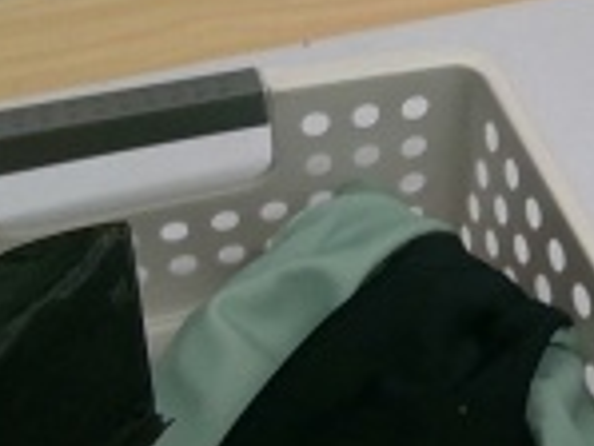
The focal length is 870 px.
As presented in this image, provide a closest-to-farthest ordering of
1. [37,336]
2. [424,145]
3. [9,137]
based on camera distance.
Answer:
[37,336]
[9,137]
[424,145]

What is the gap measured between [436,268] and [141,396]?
0.438ft

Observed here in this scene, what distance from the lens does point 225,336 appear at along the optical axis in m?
0.23

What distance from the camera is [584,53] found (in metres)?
0.36

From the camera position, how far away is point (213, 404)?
218 mm

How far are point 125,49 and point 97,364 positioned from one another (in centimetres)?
33.2

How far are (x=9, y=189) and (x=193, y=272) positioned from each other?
0.195 feet

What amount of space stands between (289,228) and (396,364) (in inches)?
2.66

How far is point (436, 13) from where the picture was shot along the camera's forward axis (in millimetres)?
403

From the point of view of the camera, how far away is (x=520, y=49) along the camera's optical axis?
1.202ft

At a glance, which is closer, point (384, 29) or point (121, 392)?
point (121, 392)

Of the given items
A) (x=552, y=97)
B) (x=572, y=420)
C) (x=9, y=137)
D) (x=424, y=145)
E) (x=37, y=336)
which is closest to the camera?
(x=37, y=336)

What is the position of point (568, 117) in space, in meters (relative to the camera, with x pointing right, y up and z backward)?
(0.110, 0.044, -0.340)

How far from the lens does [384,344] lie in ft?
0.64

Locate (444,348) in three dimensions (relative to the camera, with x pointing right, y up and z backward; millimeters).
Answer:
(34, -29, -197)

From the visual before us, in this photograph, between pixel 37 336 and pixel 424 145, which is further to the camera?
pixel 424 145

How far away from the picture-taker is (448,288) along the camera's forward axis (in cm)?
21.2

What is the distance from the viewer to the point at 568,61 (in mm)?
361

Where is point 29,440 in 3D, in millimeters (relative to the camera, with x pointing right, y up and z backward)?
(-21, -18, -78)

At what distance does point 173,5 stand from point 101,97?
0.19m

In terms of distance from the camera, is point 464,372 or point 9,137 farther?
point 9,137

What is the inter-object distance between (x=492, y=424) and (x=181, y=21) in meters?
0.29

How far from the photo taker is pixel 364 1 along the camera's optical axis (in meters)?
0.41
